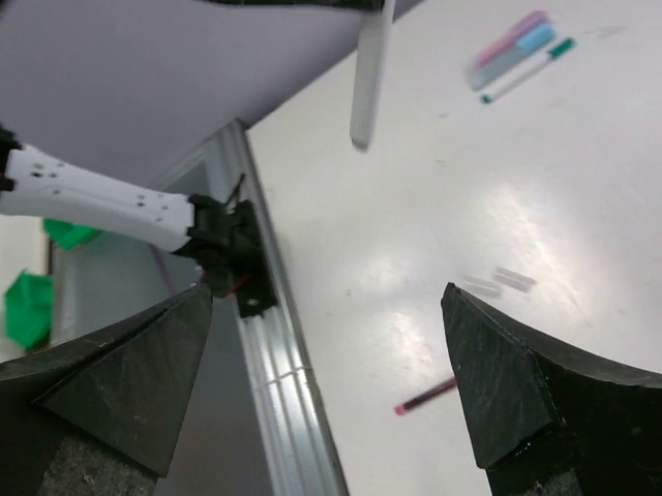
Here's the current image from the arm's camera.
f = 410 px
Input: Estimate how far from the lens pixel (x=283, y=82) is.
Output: 75.7 centimeters
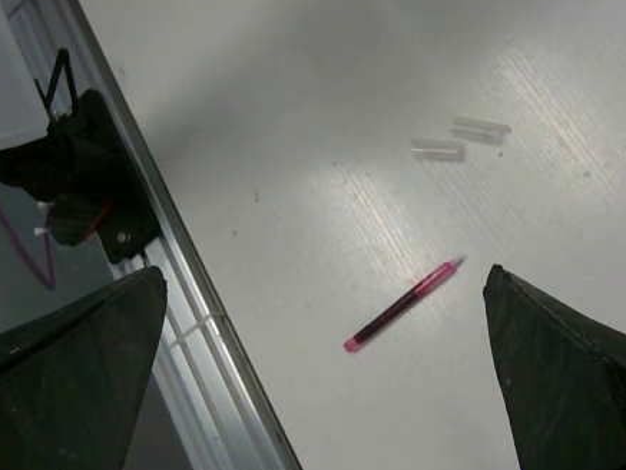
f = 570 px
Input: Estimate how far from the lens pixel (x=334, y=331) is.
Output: 47.5 centimeters
